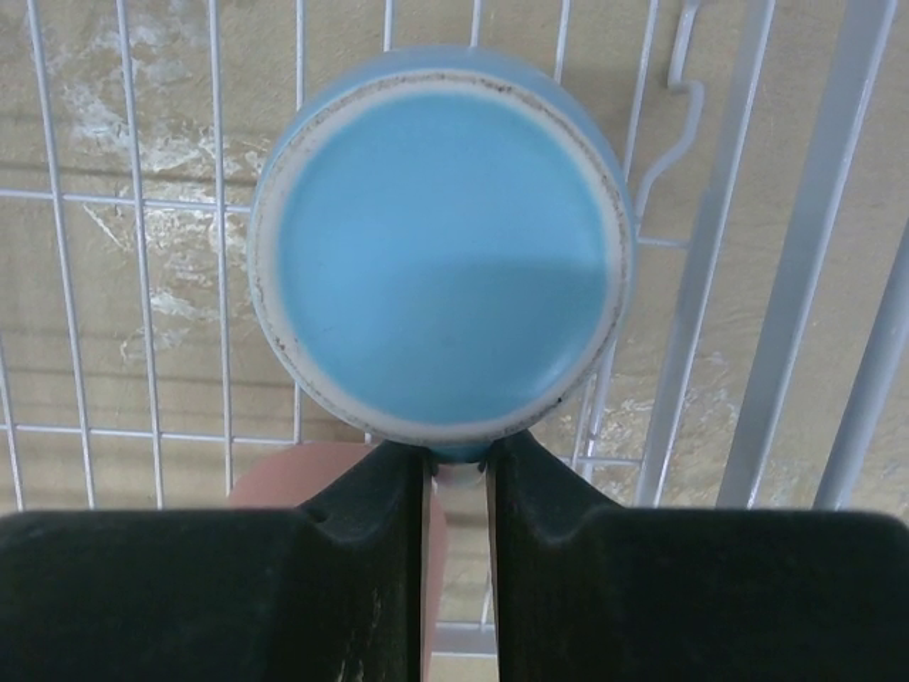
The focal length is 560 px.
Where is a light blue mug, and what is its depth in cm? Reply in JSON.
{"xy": [441, 247], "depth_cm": 8.5}
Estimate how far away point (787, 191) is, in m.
0.227
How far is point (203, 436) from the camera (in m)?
0.253
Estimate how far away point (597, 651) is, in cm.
3.8
